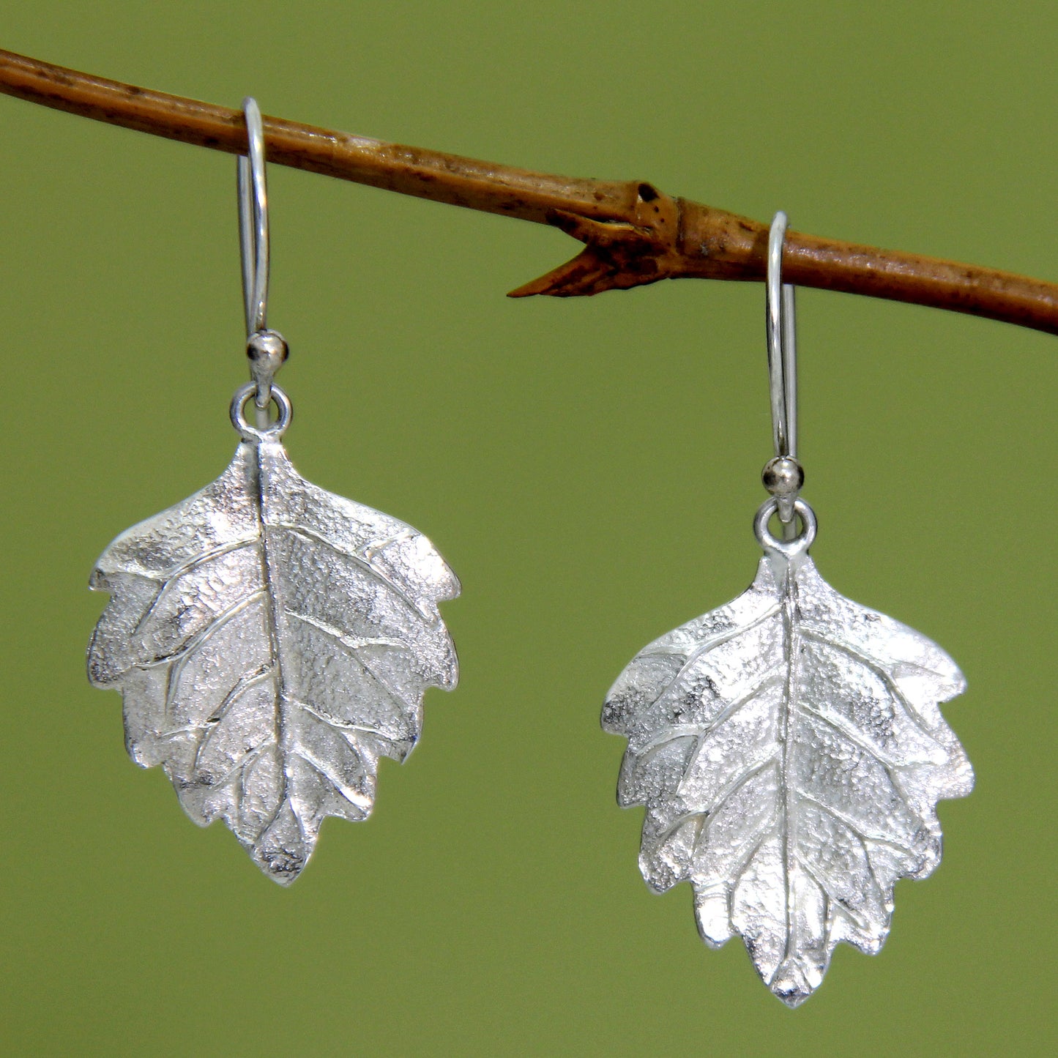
The span of the silver leaf earring at (786,739) from edge to edge is 0.02 metres.
The estimated distance from the silver ear wire at (255,261) to the silver leaf earring at (786,739) is 0.04 metres.
Regardless of how they appear in the image, the bigger of the earring hook at (782,378) and the silver leaf earring at (786,739) is the silver leaf earring.
Measured end to end, the silver ear wire at (255,261) is approximately 0.02 metres.
